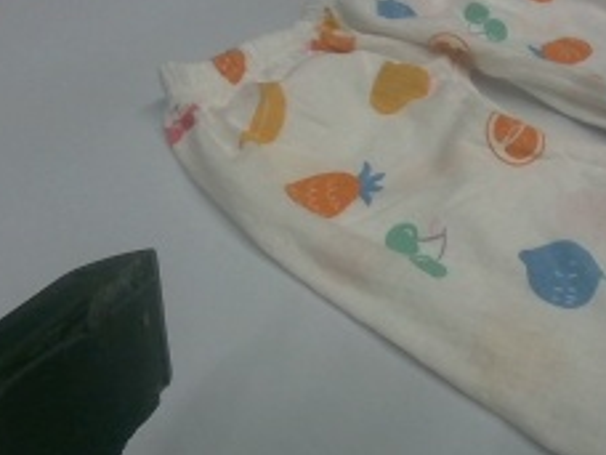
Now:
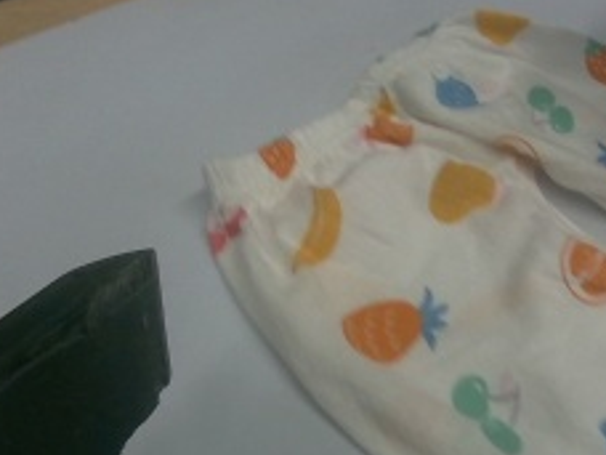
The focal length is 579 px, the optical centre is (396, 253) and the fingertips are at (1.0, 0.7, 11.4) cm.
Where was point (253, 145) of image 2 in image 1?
[207, 55]
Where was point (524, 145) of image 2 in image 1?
[456, 39]
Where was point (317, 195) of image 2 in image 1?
[264, 88]
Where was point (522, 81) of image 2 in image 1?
[459, 1]
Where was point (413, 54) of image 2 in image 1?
out of view
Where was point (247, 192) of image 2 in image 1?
[201, 93]
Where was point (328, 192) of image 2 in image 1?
[273, 86]
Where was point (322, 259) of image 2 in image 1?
[269, 141]
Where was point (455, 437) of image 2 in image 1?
[387, 268]
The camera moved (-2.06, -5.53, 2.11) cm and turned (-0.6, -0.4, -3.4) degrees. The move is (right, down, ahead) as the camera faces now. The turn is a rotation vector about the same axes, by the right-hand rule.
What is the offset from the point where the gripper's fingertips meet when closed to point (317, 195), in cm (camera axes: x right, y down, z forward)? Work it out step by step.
Same point in image 1: (264, 88)
Lens distortion: small
With the camera's turn undone = (264, 88) rotated by (0.6, 0.4, 3.4) degrees = (278, 74)
Shift in y = 74 - 195 = -121 px
Pixels from centre = 74 - 253 = -179 px
Depth = (focal length * move down - pixels from centre * move ahead) / shift = (579 * (-5.53) - (-179) * 2.11) / (-121) = (-3201.87 - (-377.69)) / (-121) = -2824.18 / (-121) = 23.3 cm
Right of the camera = (x - centre x) * depth / focal length = (317 - 396) * 23.3 / 579 = -3.2 cm
Down from the camera = (y - centre y) * depth / focal length = (195 - 253) * 23.3 / 579 = -2.3 cm
From the fingertips = (right, down, depth) - fingertips = (-3.2, -2.3, 23.3) - (1.0, 0.7, 11.4) = (-4.2, -3.0, 11.9) cm
Between the fingers? no
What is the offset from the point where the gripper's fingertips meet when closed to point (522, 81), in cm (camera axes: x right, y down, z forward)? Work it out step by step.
Same point in image 1: (459, 1)
Lens distortion: small
With the camera's turn undone = (459, 1) rotated by (0.6, 0.4, 3.4) degrees = (478, -2)
Shift in y = -2 - 81 = -83 px
Pixels from centre = -2 - 253 = -255 px
Depth = (focal length * move down - pixels from centre * move ahead) / shift = (579 * (-5.53) - (-255) * 2.11) / (-83) = (-3201.87 - (-538.05)) / (-83) = -2663.82 / (-83) = 32.1 cm
Right of the camera = (x - centre x) * depth / focal length = (522 - 396) * 32.1 / 579 = 7.0 cm
Down from the camera = (y - centre y) * depth / focal length = (81 - 253) * 32.1 / 579 = -9.5 cm
From the fingertips = (right, down, depth) - fingertips = (7.0, -9.5, 32.1) - (1.0, 0.7, 11.4) = (6.0, -10.2, 20.7) cm
Between the fingers? no
